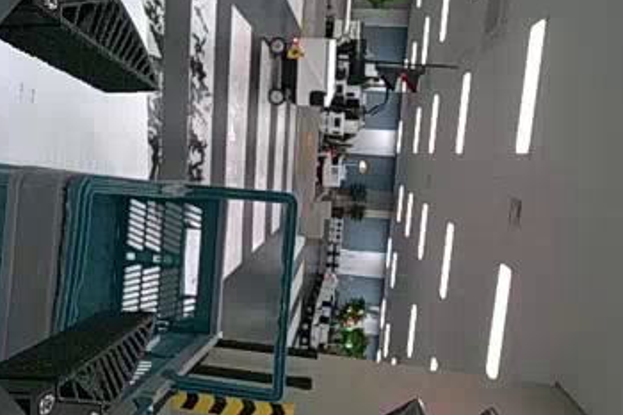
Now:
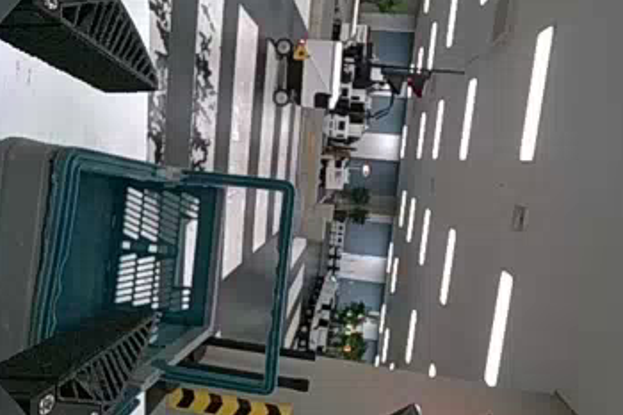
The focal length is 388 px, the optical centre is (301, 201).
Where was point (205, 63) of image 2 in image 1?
[200, 65]
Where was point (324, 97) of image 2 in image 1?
[320, 95]
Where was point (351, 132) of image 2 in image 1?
[347, 129]
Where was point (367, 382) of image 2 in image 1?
[369, 378]
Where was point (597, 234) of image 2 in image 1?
[593, 225]
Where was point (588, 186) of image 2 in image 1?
[583, 178]
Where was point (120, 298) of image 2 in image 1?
[126, 308]
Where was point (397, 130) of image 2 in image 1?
[393, 126]
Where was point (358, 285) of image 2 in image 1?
[358, 281]
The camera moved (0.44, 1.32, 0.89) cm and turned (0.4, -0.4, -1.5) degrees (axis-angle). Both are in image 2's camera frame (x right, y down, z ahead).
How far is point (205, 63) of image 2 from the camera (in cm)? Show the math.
In image 1: (200, 65)
Lens distortion: small
With the camera's turn undone = (200, 65) rotated by (-0.4, 0.4, 1.5) degrees = (207, 66)
Disparity in y = 66 - 63 = 3 px, too small to triangulate
Depth by eye: about 249.8 cm
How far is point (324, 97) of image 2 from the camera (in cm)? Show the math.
In image 1: (320, 95)
Lens distortion: small
With the camera's turn undone = (320, 95) rotated by (-0.4, 0.4, 1.5) degrees = (325, 98)
Disparity in x = 325 - 324 = 1 px, too small to triangulate
Depth by eye: about 429.2 cm
